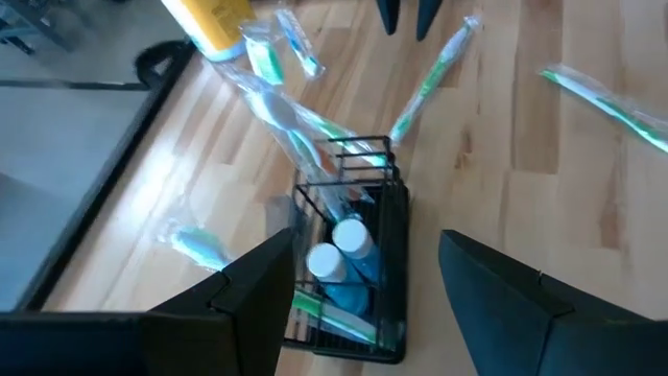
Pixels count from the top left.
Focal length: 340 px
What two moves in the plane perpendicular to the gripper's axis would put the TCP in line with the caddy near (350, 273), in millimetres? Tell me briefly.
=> It's 1 mm left and 76 mm down.
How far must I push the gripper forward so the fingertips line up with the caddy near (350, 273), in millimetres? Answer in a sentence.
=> Moving straight along its axis, the tool tip reaches the level of the caddy near (350, 273) after 102 mm.
